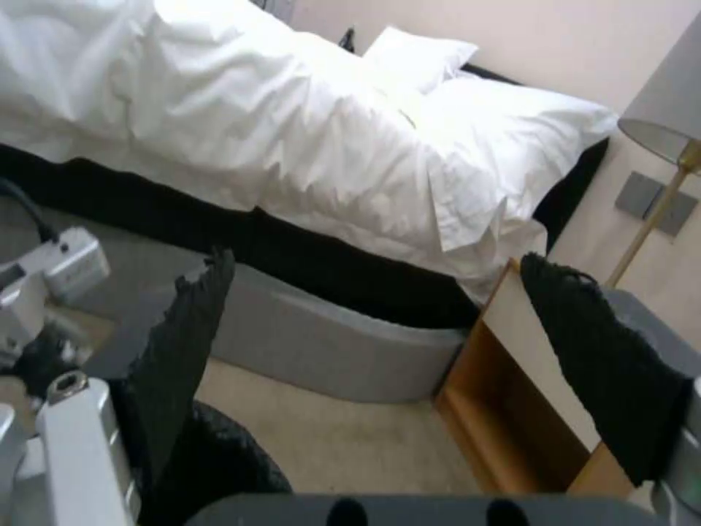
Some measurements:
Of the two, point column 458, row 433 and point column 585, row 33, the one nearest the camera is point column 458, row 433.
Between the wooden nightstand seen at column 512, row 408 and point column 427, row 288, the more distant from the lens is the wooden nightstand seen at column 512, row 408.
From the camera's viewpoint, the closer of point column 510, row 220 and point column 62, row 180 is point column 62, row 180.
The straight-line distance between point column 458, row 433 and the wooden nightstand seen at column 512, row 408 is 29.3 cm.
